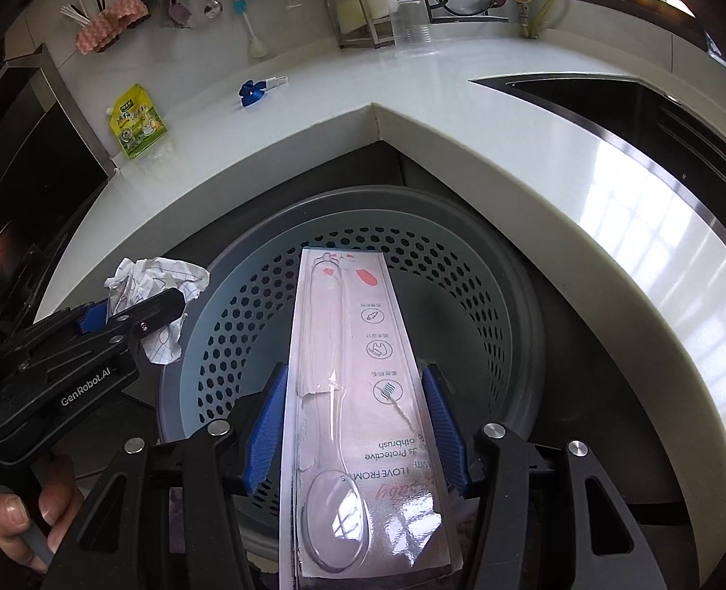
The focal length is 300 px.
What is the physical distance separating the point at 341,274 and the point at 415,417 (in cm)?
9.1

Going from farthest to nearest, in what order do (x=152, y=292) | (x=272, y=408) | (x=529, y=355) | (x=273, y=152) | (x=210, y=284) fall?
1. (x=210, y=284)
2. (x=273, y=152)
3. (x=152, y=292)
4. (x=529, y=355)
5. (x=272, y=408)

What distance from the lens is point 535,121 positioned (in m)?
0.140

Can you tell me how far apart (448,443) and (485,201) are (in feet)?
0.397

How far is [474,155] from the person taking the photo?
0.130 meters

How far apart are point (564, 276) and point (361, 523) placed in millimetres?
125

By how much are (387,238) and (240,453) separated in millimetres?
222

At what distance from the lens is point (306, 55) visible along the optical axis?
1.827ft

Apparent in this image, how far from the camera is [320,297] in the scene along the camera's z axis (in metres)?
0.154

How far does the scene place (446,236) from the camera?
209 millimetres

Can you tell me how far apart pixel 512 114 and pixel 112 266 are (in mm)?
344

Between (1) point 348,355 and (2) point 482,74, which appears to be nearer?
(1) point 348,355

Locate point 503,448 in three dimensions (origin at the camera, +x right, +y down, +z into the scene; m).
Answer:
(0.038, 0.041, 0.066)

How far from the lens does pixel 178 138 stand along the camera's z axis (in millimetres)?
381

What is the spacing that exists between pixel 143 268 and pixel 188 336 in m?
0.090

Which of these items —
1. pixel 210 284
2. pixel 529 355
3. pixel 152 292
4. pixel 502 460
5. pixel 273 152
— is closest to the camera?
pixel 502 460

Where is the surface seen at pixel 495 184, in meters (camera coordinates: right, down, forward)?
(0.064, -0.054, 0.127)

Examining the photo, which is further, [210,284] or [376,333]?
[210,284]

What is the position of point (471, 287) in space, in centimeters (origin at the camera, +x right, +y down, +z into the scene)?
(8.2, -0.6, 21.3)

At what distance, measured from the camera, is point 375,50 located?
41.2 centimetres

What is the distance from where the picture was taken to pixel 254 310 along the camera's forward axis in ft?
0.925

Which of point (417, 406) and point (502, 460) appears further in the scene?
point (417, 406)

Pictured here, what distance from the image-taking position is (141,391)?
0.301 m
